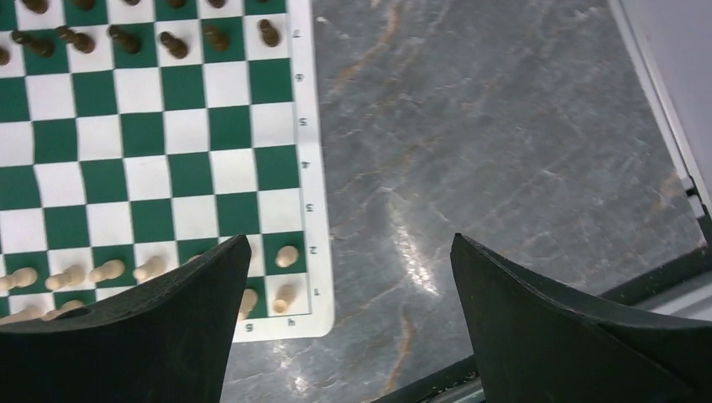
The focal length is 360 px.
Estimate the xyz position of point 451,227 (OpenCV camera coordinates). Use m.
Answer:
(0.085, 0.023, 0.318)

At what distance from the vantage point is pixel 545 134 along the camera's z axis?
1.033ft

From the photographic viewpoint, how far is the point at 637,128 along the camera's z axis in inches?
12.48

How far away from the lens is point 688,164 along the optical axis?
12.64 inches

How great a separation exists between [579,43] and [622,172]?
0.393 ft

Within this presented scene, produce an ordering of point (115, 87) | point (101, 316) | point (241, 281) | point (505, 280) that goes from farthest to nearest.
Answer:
point (115, 87) > point (241, 281) > point (505, 280) > point (101, 316)

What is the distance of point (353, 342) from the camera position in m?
0.322

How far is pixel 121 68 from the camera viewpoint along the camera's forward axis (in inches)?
11.84

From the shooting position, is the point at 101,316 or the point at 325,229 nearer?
the point at 101,316

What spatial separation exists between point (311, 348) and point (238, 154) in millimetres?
183

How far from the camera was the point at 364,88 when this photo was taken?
309mm

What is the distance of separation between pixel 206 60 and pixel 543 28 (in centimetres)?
28.9

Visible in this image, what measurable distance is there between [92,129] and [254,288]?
0.630 feet

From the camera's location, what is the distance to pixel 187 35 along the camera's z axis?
30.1cm

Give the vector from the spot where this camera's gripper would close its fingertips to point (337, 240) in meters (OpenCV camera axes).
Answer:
(-0.013, 0.016, 0.167)

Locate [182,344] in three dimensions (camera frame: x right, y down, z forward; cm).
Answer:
(-4.4, 3.6, 9.1)

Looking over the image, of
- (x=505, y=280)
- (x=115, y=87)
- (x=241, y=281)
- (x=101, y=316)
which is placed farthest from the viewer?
(x=115, y=87)

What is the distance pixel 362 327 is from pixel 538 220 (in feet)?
0.601

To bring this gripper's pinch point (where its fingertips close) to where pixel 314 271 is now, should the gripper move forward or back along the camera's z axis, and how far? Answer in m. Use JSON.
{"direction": "forward", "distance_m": 0.166}

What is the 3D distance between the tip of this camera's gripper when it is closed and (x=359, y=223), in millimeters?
166

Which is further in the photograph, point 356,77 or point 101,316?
point 356,77

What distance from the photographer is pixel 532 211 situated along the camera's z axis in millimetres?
319

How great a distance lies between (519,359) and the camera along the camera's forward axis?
0.090 metres

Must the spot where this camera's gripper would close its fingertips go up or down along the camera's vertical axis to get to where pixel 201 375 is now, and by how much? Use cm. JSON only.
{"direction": "down", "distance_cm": 3.2}

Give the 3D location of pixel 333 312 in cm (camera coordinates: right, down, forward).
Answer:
(-1.8, 9.7, 31.9)

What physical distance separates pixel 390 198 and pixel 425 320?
0.373 ft
